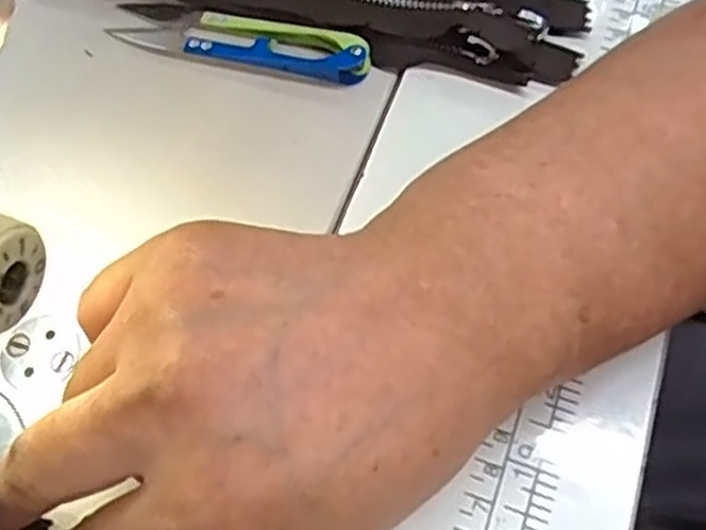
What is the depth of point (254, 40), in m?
0.303
